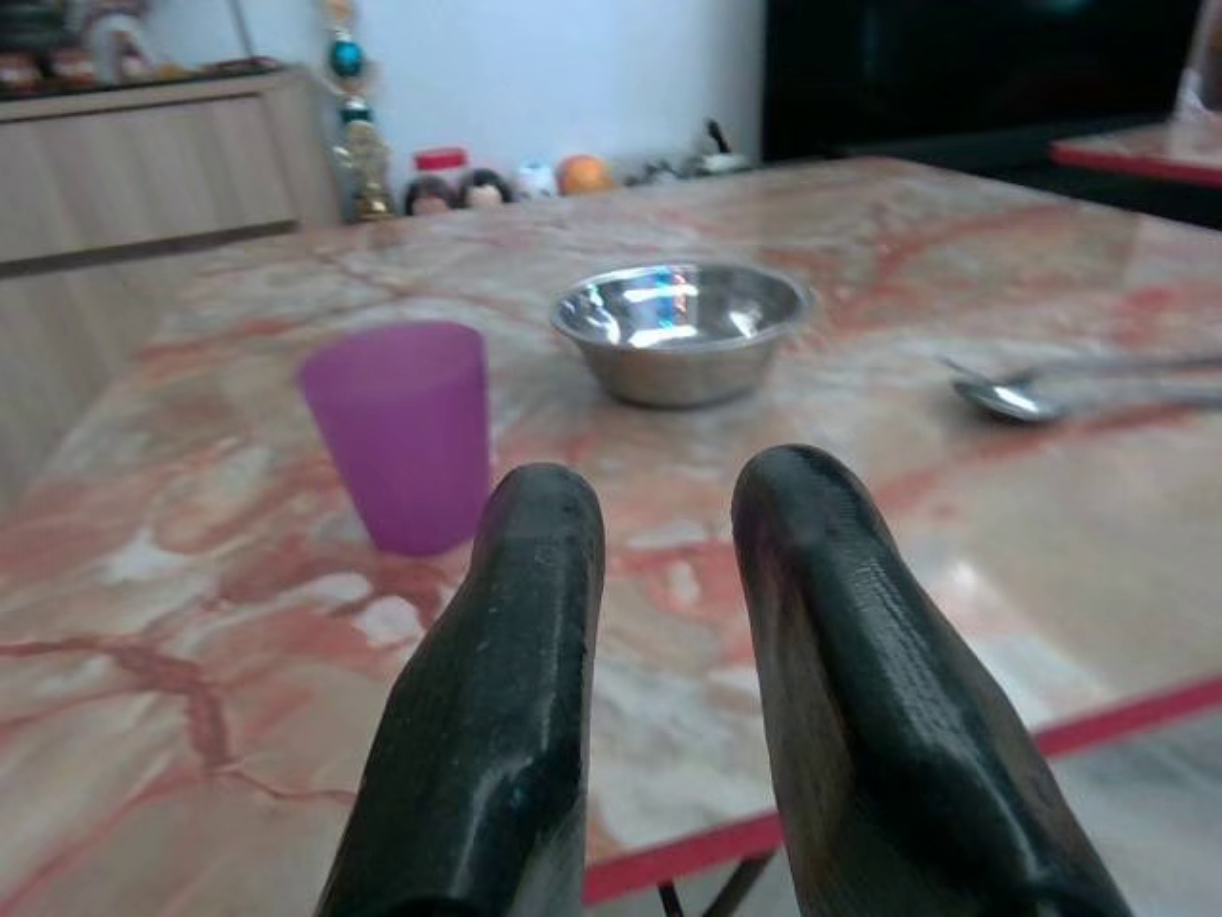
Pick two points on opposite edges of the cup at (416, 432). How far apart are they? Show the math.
Actual size ~ 6.5 cm
Edge pixels: (340, 469), (486, 400)
Apparent size = sqrt((486 - 340)**2 + (469 - 400)**2) = 161 px
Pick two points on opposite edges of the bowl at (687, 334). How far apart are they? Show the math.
Actual size ~ 12.1 cm
Edge pixels: (562, 334), (789, 334)
Apparent size = 789 - 562 = 227 px
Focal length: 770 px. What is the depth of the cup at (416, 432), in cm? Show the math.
Depth = focal length * actual size / apparent size = 770 * 6.5 / 161 = 31.1 cm
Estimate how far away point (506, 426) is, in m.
0.43
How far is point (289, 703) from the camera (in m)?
0.27
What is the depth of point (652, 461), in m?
0.39
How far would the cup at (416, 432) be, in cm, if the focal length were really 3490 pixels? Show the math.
Depth = focal length * actual size / apparent size = 3490 * 6.5 / 161 = 140.9 cm
